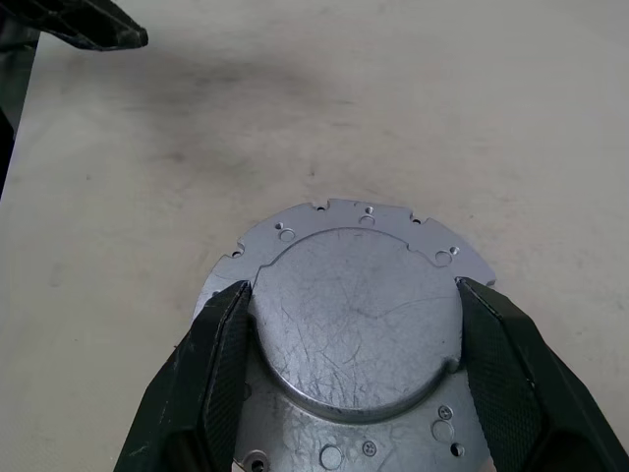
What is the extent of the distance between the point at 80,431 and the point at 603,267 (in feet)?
0.636

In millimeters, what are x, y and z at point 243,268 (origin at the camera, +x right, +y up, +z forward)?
(-19, -10, 108)

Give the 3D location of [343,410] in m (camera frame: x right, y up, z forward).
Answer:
(0.007, -0.038, 0.083)

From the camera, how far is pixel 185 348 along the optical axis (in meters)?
0.075

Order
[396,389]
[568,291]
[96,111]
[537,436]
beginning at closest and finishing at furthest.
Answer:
1. [537,436]
2. [396,389]
3. [568,291]
4. [96,111]

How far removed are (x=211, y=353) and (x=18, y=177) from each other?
0.190 m

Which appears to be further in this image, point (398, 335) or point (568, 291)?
point (568, 291)

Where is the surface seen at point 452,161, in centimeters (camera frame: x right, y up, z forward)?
(7.1, 3.7, 19.4)

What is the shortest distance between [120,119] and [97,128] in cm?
1.4

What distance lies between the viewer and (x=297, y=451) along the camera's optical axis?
0.081m

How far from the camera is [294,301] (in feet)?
0.326

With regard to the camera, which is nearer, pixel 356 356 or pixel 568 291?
pixel 356 356

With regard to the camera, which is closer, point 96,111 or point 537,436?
point 537,436

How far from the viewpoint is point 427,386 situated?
3.37 inches

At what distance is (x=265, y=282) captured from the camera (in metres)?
0.104

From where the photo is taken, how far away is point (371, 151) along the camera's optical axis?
7.92 inches

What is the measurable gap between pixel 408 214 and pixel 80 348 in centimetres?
12.1

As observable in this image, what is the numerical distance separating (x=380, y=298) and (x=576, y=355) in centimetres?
8.1

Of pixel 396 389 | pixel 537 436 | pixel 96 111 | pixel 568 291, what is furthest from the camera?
pixel 96 111

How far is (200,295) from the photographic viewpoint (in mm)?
106

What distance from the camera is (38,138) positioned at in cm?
22.0

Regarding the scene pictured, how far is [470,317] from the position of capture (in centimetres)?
9.3

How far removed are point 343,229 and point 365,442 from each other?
0.181 ft
